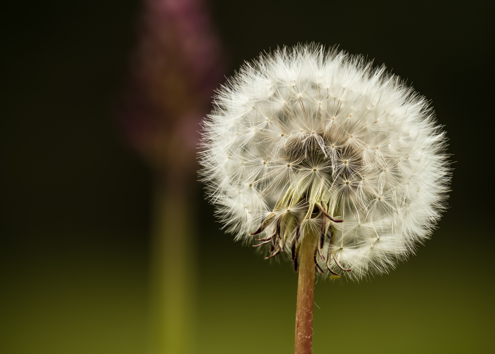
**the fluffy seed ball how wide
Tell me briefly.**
Edge to edge, the fluffy seed ball spans 4.4 centimeters.

